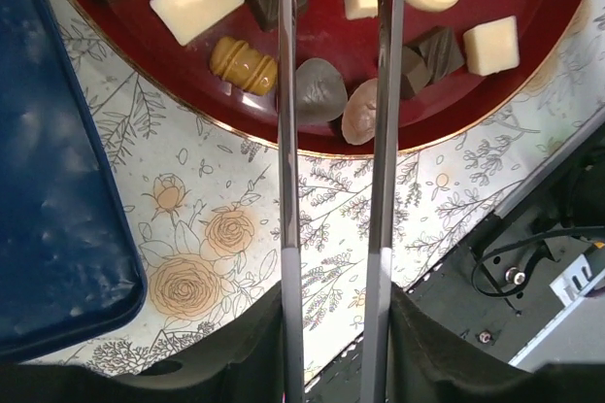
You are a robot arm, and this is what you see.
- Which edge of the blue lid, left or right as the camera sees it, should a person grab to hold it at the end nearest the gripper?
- right
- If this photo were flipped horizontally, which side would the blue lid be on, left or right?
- right
